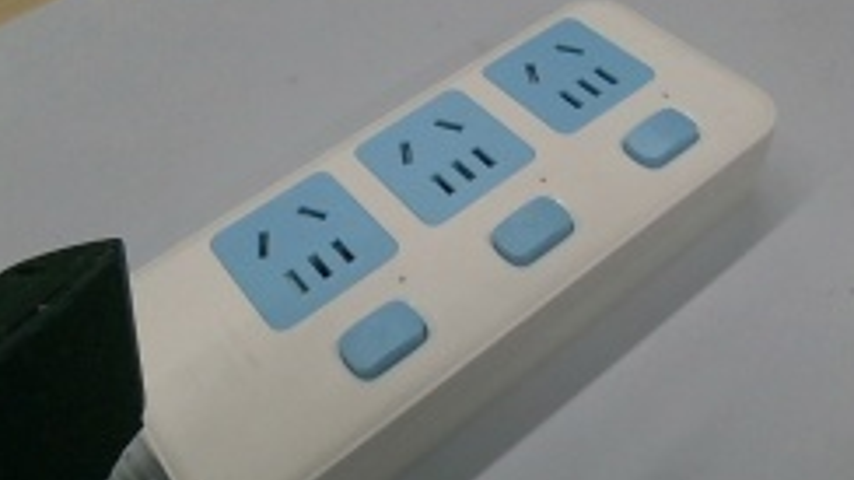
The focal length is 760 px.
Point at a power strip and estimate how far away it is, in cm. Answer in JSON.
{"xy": [463, 247], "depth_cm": 17.2}
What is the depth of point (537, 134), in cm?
19.0
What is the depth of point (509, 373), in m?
0.174
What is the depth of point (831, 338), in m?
0.182
